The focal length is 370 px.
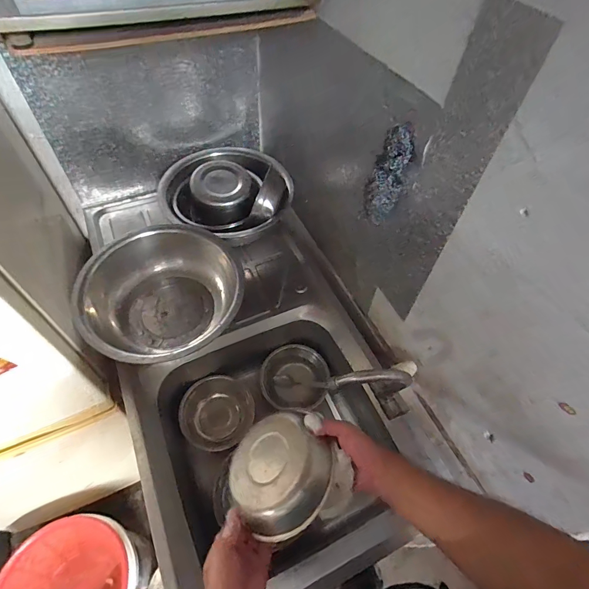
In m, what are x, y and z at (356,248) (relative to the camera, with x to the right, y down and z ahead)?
(0.133, -0.099, 0.784)

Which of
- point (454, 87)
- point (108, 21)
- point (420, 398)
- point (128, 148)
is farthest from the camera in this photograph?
point (128, 148)

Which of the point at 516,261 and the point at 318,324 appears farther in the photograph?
the point at 318,324

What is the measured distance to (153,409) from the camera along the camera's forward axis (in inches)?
28.89

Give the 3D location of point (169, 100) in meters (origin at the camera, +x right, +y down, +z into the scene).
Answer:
(-0.318, -0.492, 0.928)

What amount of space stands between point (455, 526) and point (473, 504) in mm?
31

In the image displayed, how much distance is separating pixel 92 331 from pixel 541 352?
724 millimetres

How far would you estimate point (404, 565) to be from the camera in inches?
48.27

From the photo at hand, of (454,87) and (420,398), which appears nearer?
(454,87)

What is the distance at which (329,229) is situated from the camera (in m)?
0.87

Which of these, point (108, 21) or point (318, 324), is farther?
point (318, 324)

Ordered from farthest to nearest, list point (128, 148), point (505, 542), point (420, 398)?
point (128, 148) → point (420, 398) → point (505, 542)

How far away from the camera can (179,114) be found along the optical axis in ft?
3.17

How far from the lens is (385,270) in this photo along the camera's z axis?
2.291 ft

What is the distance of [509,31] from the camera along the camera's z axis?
1.145 ft

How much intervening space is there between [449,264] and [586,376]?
0.683ft

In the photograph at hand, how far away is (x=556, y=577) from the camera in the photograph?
0.34m

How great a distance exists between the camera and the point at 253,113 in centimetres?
106.3

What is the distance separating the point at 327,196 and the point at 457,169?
400mm

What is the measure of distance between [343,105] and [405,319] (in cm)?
40.6

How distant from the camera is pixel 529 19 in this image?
1.095ft

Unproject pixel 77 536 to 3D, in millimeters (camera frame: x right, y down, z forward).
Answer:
(-621, 691, 1044)

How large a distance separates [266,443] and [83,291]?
49.8cm
